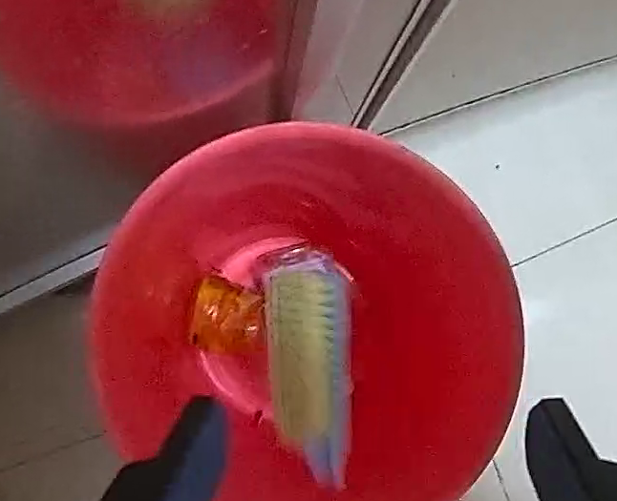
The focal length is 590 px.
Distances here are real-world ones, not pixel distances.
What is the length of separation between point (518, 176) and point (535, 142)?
3.8cm

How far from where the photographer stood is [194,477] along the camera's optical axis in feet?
0.31

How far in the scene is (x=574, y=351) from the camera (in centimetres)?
47.1

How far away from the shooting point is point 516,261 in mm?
473

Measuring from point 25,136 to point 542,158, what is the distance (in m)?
0.43

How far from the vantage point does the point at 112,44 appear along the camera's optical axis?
0.16 m

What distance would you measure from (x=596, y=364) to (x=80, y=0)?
49.5 centimetres

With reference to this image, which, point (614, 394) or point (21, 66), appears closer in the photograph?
point (21, 66)

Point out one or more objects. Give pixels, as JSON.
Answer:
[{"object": "orange wrapper", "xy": [226, 320]}, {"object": "red bin", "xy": [432, 281]}, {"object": "blurred yellow-bristled brush", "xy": [308, 367]}]

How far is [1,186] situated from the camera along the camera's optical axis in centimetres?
21.8

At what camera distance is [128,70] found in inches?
6.95

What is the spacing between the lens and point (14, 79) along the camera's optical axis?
15.0 cm

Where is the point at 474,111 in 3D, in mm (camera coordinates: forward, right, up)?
(481, 142, 121)

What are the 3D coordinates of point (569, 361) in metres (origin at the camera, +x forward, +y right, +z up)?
(0.470, 0.228, -0.098)

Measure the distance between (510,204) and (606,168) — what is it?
0.11 m

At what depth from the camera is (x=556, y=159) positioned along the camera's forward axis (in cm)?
48.6
